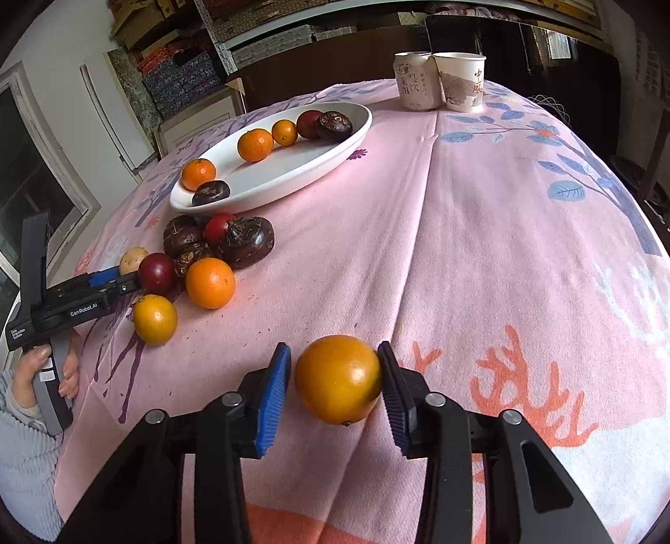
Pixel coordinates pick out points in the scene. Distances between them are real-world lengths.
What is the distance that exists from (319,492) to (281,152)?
337 millimetres

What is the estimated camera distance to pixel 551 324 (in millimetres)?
101

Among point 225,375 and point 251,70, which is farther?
point 251,70

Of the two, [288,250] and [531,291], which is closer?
[531,291]

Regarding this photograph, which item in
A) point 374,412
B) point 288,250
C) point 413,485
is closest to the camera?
point 413,485

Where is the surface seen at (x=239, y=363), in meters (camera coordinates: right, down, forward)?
(-0.056, 0.054, 0.143)

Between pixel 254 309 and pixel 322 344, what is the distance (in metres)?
0.079

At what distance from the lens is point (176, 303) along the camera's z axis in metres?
0.194

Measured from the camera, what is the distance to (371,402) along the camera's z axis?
9.4cm

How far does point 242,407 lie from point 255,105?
4.457ft

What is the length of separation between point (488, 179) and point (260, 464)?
0.806ft

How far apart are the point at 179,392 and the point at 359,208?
187 millimetres

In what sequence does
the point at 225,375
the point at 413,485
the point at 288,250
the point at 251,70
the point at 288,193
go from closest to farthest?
the point at 413,485, the point at 225,375, the point at 288,250, the point at 288,193, the point at 251,70

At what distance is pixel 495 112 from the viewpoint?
0.847ft

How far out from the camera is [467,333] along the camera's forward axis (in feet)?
0.383

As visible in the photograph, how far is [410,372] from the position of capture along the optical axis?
0.290 ft

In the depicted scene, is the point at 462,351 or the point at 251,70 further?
the point at 251,70

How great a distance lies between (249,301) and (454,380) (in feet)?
0.441

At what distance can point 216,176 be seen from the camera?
1.049 ft

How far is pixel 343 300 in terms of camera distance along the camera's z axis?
152mm

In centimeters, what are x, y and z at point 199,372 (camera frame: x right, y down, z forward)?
(-8.7, 6.4, 14.6)

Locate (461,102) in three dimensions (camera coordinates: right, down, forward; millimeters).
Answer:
(169, -230, 275)

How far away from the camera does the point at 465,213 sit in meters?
0.166
